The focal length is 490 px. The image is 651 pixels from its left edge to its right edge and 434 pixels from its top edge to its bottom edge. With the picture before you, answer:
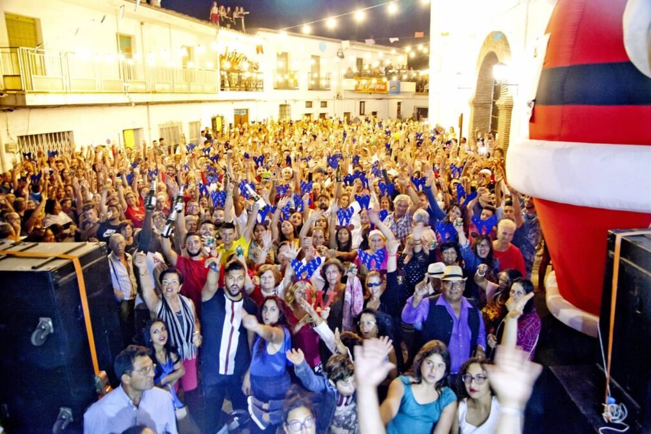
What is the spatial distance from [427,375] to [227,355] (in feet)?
4.82

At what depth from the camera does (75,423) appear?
250cm

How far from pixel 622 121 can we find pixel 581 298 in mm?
1627

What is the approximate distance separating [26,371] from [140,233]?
8.26 ft

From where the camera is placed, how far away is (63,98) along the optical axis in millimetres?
11742

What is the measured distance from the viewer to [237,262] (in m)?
3.62

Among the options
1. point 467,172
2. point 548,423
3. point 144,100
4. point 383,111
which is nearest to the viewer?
point 548,423

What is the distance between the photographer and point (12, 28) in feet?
37.9

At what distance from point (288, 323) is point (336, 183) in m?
2.61

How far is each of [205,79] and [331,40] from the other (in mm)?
15494

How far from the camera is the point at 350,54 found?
35.4 meters

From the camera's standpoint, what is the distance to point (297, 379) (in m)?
3.41

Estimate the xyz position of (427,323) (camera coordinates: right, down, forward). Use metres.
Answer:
(0.74, 0.78, 3.60)

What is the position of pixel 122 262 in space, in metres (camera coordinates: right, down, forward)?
(-1.77, 0.40, 4.27)

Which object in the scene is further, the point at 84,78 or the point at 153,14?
the point at 153,14

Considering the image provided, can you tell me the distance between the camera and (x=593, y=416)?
2420 millimetres

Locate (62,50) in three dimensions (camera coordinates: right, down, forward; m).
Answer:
(-6.72, -4.25, 12.54)

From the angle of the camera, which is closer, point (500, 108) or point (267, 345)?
point (267, 345)

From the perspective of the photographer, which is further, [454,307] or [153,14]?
[153,14]

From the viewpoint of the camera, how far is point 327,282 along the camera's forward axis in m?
4.18

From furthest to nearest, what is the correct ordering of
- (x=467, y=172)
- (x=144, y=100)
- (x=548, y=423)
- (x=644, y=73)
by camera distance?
(x=144, y=100), (x=467, y=172), (x=644, y=73), (x=548, y=423)

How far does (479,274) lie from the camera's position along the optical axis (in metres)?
4.23

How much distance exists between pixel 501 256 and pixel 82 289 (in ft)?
11.7
